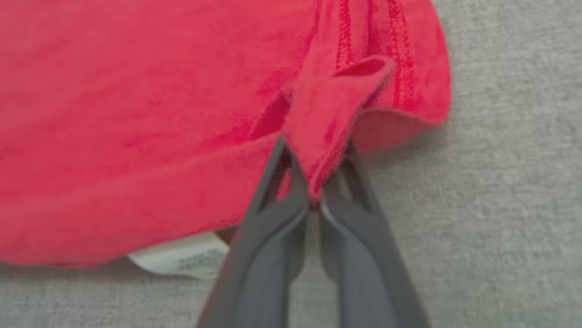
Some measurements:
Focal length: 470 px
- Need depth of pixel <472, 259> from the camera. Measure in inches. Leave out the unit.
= 4.6
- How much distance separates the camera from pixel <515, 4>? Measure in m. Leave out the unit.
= 0.147
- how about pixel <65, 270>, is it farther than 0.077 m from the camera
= Yes.
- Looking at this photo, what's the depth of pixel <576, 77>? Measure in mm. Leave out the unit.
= 128
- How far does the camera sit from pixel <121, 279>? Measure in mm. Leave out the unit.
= 150
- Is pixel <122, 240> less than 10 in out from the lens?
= Yes.
